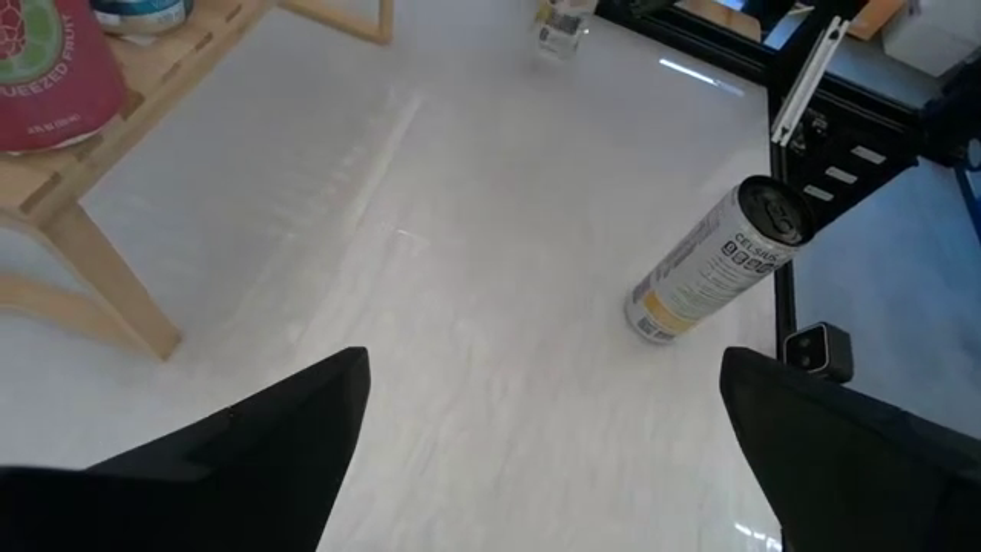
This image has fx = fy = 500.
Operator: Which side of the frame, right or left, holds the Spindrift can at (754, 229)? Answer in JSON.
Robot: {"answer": "right"}
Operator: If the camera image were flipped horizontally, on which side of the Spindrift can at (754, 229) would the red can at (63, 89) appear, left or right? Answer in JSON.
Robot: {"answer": "right"}
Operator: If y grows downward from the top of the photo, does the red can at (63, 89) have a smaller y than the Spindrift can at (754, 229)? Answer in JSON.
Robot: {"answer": "yes"}
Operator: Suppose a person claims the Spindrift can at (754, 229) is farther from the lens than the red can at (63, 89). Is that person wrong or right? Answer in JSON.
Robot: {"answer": "right"}
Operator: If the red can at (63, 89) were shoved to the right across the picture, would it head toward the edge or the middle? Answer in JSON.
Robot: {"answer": "the middle"}
